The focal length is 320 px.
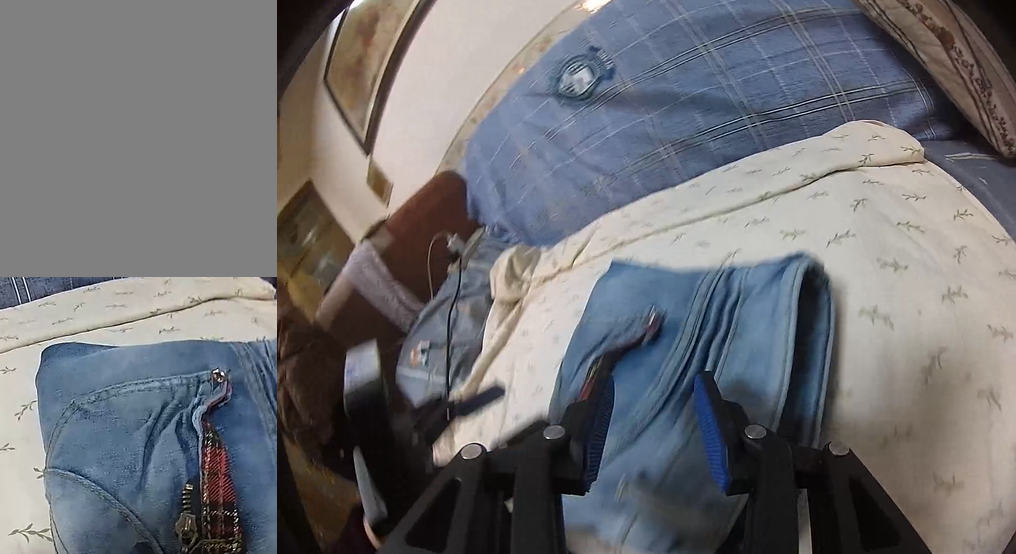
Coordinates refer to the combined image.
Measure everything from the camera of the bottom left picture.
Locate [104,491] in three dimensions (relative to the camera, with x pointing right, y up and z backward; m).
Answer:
(-0.016, -0.037, -0.151)

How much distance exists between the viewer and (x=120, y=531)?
13.8 centimetres

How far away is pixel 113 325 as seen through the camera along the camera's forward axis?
37.1 cm

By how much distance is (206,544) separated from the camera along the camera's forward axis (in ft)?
0.41

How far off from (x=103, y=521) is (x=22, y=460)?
0.10 meters

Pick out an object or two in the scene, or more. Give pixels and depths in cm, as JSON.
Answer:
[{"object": "light blue denim pants", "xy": [154, 468], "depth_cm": 15.2}]

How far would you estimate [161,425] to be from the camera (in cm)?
16.8

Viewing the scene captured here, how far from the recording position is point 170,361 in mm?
205

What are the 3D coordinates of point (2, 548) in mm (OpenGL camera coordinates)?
(-81, -82, -168)

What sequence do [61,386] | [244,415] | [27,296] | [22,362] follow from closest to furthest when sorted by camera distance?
[244,415]
[61,386]
[22,362]
[27,296]

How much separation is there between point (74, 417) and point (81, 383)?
0.03 m

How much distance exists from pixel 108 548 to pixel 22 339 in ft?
0.95

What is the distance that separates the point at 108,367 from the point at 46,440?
0.06 m

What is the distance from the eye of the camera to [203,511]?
13.2 cm

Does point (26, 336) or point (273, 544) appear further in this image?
point (26, 336)

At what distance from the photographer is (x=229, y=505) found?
13.4 cm

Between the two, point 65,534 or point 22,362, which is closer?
point 65,534

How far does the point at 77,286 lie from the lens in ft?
1.51
